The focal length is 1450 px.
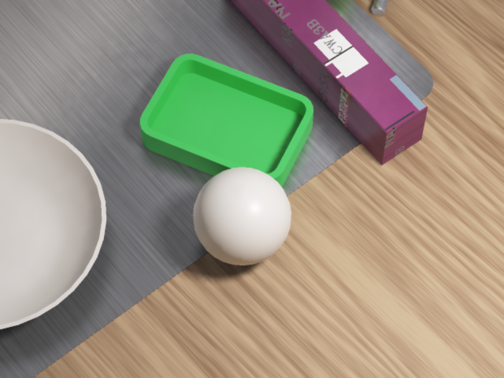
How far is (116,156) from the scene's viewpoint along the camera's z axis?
1.045 meters

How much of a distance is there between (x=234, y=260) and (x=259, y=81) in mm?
154

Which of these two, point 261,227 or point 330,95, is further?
point 330,95

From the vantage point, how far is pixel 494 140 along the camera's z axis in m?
1.054

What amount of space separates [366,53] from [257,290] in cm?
19.0

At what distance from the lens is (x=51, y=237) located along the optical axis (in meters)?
1.007

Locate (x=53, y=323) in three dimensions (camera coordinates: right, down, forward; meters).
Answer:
(-0.135, 0.091, 0.979)

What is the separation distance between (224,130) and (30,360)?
8.69 inches

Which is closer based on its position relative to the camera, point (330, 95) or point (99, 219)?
point (99, 219)

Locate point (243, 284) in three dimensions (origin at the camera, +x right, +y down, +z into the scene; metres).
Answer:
(-0.006, 0.066, 0.995)

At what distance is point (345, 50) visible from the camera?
1.038m

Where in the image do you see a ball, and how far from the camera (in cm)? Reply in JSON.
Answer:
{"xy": [242, 216], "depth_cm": 94.9}

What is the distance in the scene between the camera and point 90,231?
99.1 cm

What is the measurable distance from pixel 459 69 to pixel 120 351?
335 mm

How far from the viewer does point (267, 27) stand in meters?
1.083

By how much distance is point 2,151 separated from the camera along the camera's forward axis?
103.0cm

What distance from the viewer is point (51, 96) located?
107.1cm

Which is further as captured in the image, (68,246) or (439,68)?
(439,68)
